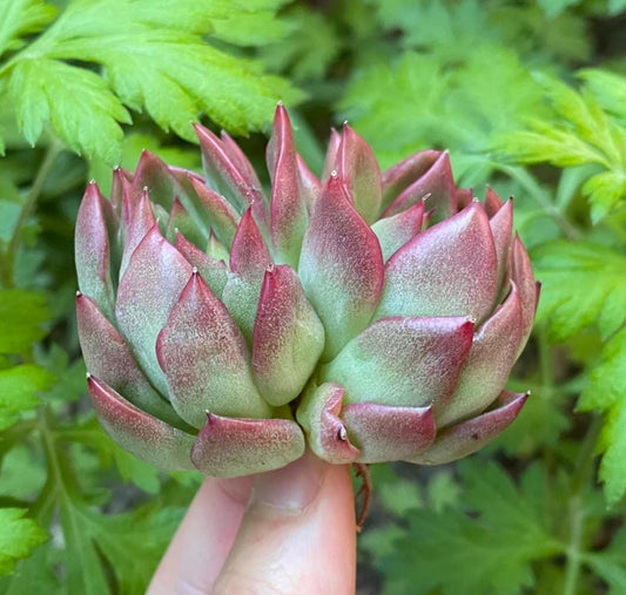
How far away does the fleshy leaf at [341, 268] sit from the point where this was shot?

20.7 centimetres

Ignore everything else; how wide is the fleshy leaf at [341, 268]?

1.4 centimetres

Quick one: is the rosette of leaves under 4 centimetres wide? Return a boolean.

false

What is the Euclidean distance between the rosette of leaves at [298, 309] and the fleshy leaf at [341, 268]?

1.0 centimetres

